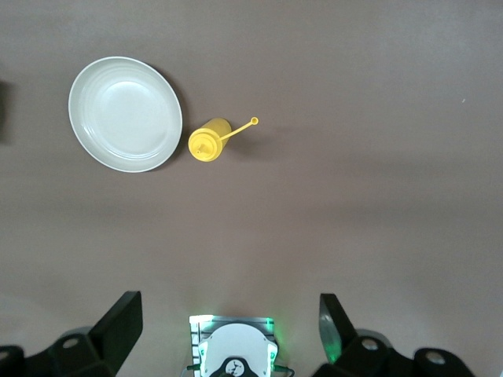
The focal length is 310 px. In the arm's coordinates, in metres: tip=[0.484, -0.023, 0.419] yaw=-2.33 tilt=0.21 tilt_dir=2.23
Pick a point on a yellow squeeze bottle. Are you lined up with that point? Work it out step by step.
Yellow squeeze bottle: at (208, 140)
Where the gripper would land: (252, 149)
Error right in the image ≈ -0.054 m
Error up in the image ≈ 0.042 m
Image right, in the arm's axes = (cos(yaw), sin(yaw)) = (cos(-2.33), sin(-2.33)) = (-0.688, -0.725)
Image up, in the arm's axes = (-sin(yaw), cos(yaw)) = (0.725, -0.688)
Move = error right · image right + error up · image up = -0.054 · (-0.688, -0.725) + 0.042 · (0.725, -0.688) = (0.068, 0.010) m
New position = tip + move = (0.484, -0.023) + (0.068, 0.010) = (0.552, -0.013) m
Distance to move = √(0.068² + 0.010²) = 0.069 m
Lined up (within 0.02 m)? 0.069 ≥ 0.02, so no
